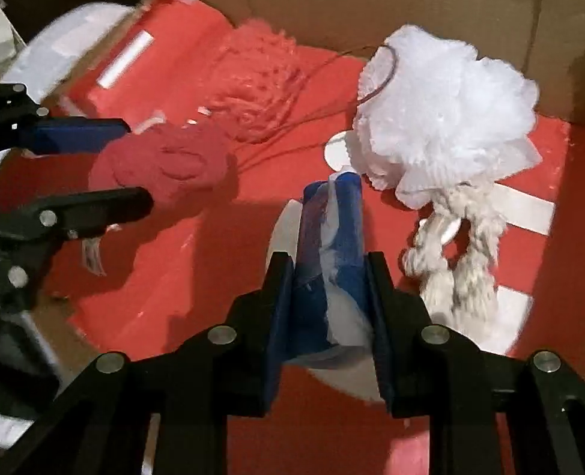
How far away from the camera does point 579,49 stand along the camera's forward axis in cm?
13.1

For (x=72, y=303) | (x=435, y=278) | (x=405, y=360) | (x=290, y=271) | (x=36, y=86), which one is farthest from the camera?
(x=36, y=86)

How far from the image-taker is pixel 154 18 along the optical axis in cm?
25.6

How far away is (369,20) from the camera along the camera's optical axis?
205mm

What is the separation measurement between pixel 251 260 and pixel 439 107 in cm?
12.0

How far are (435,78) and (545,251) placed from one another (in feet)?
0.344

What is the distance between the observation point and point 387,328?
0.084m

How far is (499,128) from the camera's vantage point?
131mm

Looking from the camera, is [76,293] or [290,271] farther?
[76,293]

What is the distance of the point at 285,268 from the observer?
0.114 meters

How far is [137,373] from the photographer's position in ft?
0.252

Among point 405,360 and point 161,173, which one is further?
point 161,173

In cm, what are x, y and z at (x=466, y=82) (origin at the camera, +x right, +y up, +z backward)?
(7.2, 6.2, -13.2)

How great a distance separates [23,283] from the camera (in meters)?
0.101

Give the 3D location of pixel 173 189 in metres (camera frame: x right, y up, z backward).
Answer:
(-0.052, 0.019, -0.154)

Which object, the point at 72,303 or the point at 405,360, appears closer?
the point at 405,360

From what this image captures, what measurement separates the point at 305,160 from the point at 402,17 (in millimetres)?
107

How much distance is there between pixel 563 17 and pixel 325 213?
0.157 m

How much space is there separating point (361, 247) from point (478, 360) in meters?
0.055

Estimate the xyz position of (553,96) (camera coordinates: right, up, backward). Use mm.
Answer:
(154, 77, -167)

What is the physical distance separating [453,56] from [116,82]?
24.7 centimetres

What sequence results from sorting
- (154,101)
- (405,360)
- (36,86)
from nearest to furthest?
(405,360)
(154,101)
(36,86)

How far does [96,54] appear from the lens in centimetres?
23.3
